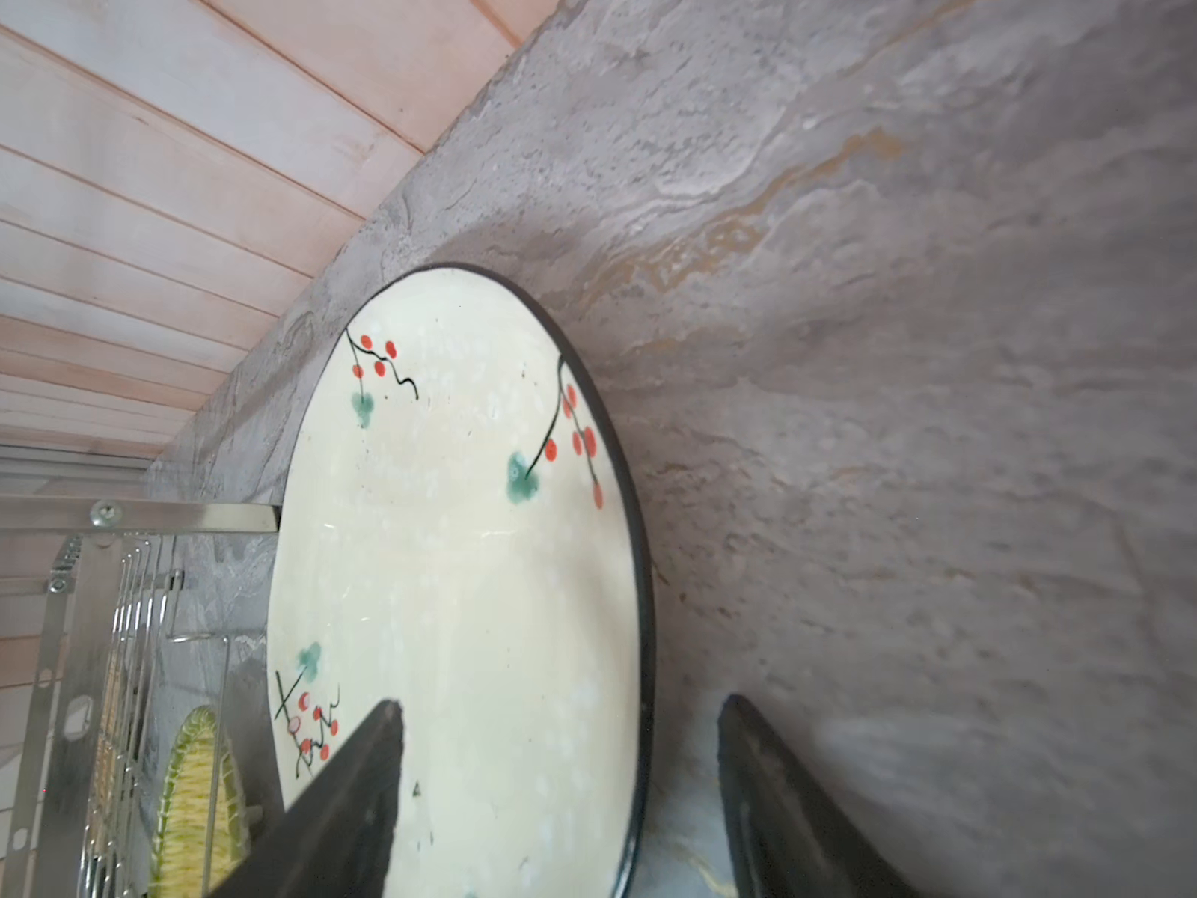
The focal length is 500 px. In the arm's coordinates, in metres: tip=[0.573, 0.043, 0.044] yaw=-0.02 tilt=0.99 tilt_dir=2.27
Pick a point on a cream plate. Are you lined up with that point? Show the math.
Cream plate: pixel (461, 587)
Going straight down, the gripper lands at: (596, 712)
Offset right in the picture ≈ -0.055 m
Offset up in the picture ≈ 0.022 m
Picture right, in the arm's axes = (cos(yaw), sin(yaw)) = (cos(-0.02), sin(-0.02)) = (1.000, -0.020)
Picture up, in the arm's axes = (-sin(yaw), cos(yaw)) = (0.020, 1.000)
Move = offset right × picture right + offset up × picture up = -0.055 × (1.000, -0.020) + 0.022 × (0.020, 1.000) = (-0.055, 0.023) m
Target = tip + move = (0.573, 0.043) + (-0.055, 0.023) = (0.518, 0.066) m
Length of the move = √((-0.055)² + 0.023²) = 0.060 m
Lined up (within 0.02 m)? 0.060 ≥ 0.02, so no
